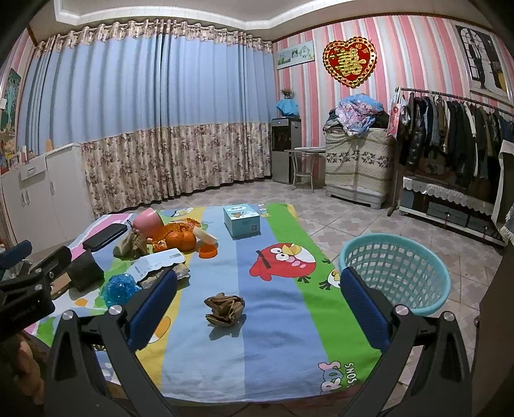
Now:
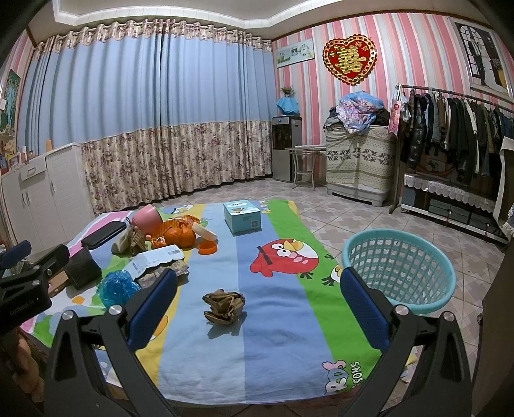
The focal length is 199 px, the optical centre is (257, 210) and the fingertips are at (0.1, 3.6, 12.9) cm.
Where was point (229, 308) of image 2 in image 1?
[230, 311]
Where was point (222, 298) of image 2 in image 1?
[223, 301]
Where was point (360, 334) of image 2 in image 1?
[358, 335]
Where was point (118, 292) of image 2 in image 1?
[121, 294]
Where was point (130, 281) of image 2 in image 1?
[134, 284]
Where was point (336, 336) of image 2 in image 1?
[331, 338]
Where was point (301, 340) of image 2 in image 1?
[298, 342]
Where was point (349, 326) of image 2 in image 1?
[343, 329]
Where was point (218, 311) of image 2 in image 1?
[220, 314]
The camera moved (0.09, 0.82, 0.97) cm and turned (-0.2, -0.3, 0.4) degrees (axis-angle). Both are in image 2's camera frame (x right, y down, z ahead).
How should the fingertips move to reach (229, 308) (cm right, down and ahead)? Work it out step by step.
Same point in image 1: (230, 311)
Lens distortion: too large to triangulate
Estimated depth ≈ 20.7 cm
Right of the camera ≈ -3.3 cm
Down from the camera ≈ 11.3 cm
Offset = (right, down, depth) - fingertips = (-3.3, 11.3, 20.7) - (0.1, 3.6, 12.9) = (-3.4, 7.7, 7.8) cm
Between the fingers? no
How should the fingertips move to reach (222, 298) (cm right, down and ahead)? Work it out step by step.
Same point in image 1: (223, 301)
Lens distortion: small
Corrected for the turn = (223, 301) rotated by (0.2, 0.3, -0.4) degrees = (225, 300)
Disparity in x = 225 - 222 = 3 px, too small to triangulate
Estimated depth ≈ 21.7 cm
Right of the camera ≈ -4.2 cm
Down from the camera ≈ 10.4 cm
Offset = (right, down, depth) - fingertips = (-4.2, 10.4, 21.7) - (0.1, 3.6, 12.9) = (-4.3, 6.8, 8.8) cm
Between the fingers? no
